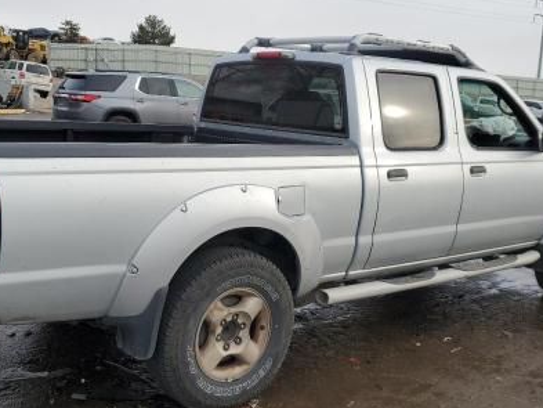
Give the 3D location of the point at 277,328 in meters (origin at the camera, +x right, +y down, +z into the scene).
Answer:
(0.03, 0.69, 3.95)

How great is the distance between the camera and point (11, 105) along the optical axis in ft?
92.7

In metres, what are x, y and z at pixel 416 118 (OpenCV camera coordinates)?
(0.95, -0.56, 4.72)

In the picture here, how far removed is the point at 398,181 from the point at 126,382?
205 cm

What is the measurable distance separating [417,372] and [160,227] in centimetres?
214

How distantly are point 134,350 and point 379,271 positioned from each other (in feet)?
5.84

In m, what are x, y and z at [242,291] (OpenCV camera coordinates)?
(-0.15, 0.46, 3.77)

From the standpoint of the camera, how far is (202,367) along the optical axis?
3701 millimetres

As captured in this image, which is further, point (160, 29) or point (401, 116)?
point (160, 29)

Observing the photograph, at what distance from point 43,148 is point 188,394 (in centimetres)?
145

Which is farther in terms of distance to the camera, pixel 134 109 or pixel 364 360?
pixel 134 109

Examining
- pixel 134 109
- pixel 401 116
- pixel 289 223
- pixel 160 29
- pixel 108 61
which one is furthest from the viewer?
pixel 160 29

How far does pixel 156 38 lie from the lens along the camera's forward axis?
257 feet

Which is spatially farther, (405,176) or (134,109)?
(134,109)

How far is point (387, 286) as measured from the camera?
4.55m

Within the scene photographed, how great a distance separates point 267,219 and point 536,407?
1.97 metres

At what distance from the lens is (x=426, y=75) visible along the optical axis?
16.0 feet

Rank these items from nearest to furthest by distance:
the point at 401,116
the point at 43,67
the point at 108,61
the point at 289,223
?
1. the point at 289,223
2. the point at 401,116
3. the point at 43,67
4. the point at 108,61

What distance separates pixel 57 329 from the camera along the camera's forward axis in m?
4.88

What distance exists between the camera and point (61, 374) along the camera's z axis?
4.19m

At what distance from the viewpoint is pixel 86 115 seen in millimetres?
16015

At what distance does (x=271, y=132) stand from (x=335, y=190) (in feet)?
3.43

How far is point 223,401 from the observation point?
12.3 feet
